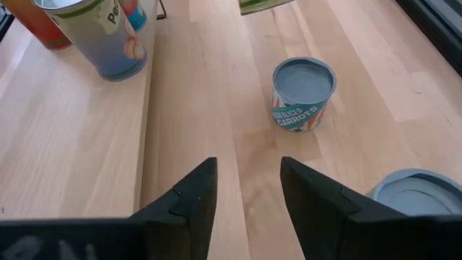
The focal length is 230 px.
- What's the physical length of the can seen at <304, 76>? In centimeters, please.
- 8.4 centimeters
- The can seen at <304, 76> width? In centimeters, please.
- 5.7 centimeters
